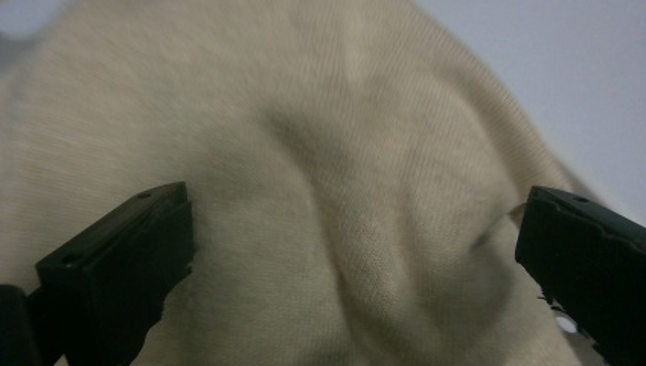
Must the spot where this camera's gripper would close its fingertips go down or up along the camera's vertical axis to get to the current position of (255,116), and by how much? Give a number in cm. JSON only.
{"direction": "up", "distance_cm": 3.0}

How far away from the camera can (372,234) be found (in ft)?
0.32

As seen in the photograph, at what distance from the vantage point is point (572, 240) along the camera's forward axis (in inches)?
2.86

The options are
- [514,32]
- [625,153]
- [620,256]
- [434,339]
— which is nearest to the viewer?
[620,256]

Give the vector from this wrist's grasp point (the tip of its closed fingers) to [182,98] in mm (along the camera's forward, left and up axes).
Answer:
(2, 59, 37)

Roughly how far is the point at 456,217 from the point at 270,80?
7.5 centimetres

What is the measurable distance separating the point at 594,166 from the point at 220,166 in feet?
0.74

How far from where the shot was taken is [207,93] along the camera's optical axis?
115 mm

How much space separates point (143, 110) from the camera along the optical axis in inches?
4.50

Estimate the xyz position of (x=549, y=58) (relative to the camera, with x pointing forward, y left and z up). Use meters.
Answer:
(0.234, -0.161, 0.089)

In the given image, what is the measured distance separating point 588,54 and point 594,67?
0.040 ft

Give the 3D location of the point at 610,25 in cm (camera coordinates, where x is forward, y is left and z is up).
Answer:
(24.9, -21.7, 12.0)

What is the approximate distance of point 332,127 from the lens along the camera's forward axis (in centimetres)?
10.4

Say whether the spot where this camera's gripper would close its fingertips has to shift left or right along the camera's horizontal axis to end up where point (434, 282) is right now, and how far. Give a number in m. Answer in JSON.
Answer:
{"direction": "right", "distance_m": 0.023}

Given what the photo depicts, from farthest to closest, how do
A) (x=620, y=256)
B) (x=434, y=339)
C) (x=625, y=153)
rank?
(x=625, y=153) → (x=434, y=339) → (x=620, y=256)

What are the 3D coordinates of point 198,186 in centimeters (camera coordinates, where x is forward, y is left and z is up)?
(10.6, 4.0, -0.1)

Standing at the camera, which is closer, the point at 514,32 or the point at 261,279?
the point at 261,279

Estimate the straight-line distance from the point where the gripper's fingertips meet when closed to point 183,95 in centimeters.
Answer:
7.0

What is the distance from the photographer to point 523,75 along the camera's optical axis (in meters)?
0.23

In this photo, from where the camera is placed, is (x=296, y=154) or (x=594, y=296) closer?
(x=594, y=296)

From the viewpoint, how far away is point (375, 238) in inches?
3.88

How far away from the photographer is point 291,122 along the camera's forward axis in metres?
0.11

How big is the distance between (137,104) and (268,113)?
4.7cm

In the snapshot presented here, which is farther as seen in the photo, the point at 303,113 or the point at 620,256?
the point at 303,113

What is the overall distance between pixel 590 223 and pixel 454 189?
3.7 cm

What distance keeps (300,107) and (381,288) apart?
0.201ft

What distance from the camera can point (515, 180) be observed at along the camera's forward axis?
112mm
